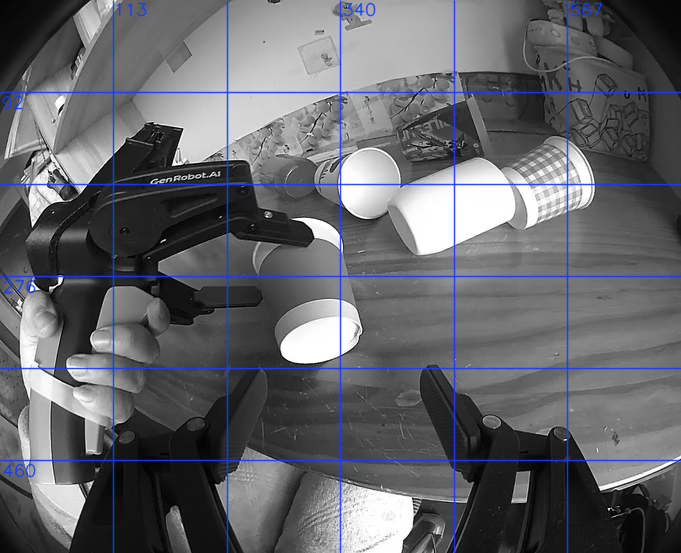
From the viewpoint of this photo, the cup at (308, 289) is 14.9 cm away.
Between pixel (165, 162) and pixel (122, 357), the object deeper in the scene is pixel (165, 162).
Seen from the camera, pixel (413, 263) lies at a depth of 20.5 cm.
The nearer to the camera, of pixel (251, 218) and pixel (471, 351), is pixel (251, 218).
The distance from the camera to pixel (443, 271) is 18.9 cm.
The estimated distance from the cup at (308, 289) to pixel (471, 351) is 10.5 cm.
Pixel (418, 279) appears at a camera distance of 19.3 cm.
